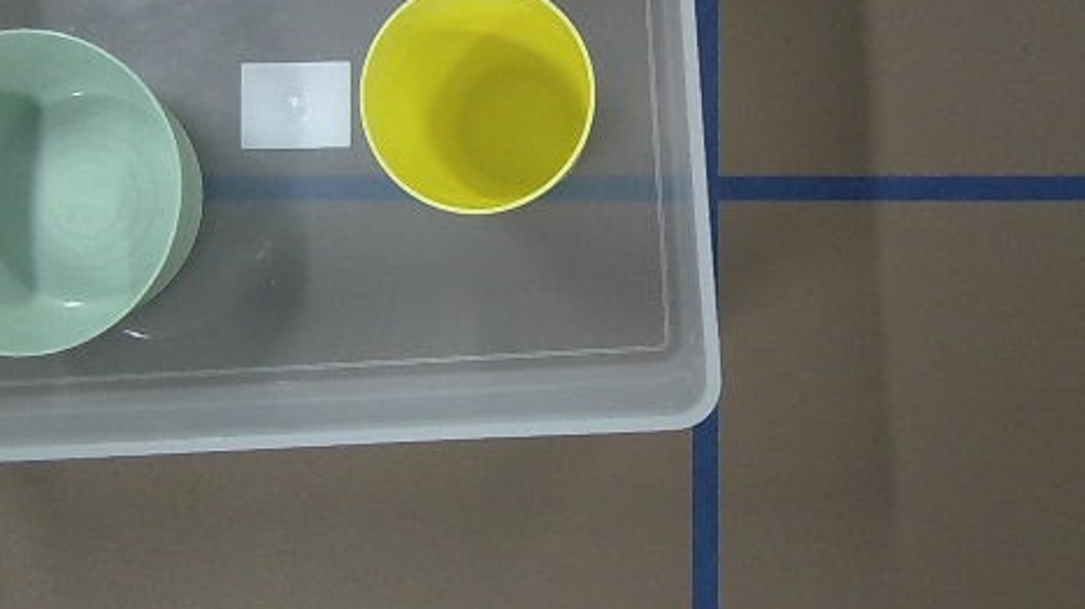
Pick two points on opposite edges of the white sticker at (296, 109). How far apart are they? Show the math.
Real size ≈ 3.4 cm
Opposite edges: (296, 63), (296, 147)
Apparent size = 147 − 63 = 84 px
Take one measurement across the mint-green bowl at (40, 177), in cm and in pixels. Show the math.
Real size ≈ 11.9 cm
Opposite edges: (42, 31), (42, 352)
Apparent size = 352 − 31 = 321 px
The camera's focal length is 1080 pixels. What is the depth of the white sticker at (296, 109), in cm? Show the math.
Distance = focal length × real size / apparent size = 1080 × 3.4 / 84 = 43.7 cm
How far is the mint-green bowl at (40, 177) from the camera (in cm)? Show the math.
Distance = focal length × real size / apparent size = 1080 × 11.9 / 321 = 40.0 cm
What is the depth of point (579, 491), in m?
0.42
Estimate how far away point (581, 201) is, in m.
0.43
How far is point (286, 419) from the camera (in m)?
0.36
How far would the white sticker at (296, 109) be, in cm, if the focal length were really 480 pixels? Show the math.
Distance = focal length × real size / apparent size = 480 × 3.4 / 84 = 19.4 cm
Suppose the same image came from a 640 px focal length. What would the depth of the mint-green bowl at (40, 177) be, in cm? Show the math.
Distance = focal length × real size / apparent size = 640 × 11.9 / 321 = 23.7 cm
